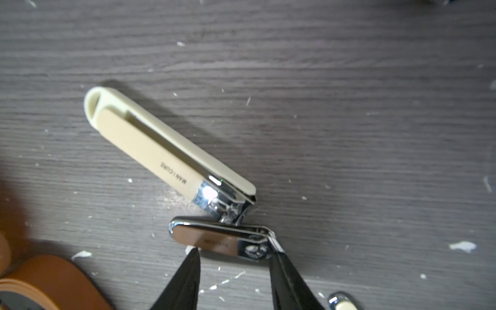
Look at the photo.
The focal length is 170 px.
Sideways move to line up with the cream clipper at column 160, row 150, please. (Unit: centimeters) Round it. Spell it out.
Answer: Four centimetres to the left.
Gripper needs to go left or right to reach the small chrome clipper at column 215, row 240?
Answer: Left.
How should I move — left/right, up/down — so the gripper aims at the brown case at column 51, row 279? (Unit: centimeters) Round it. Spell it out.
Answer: Eleven centimetres to the left and two centimetres down.
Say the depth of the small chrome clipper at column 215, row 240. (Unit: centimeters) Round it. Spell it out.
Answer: Nine centimetres.
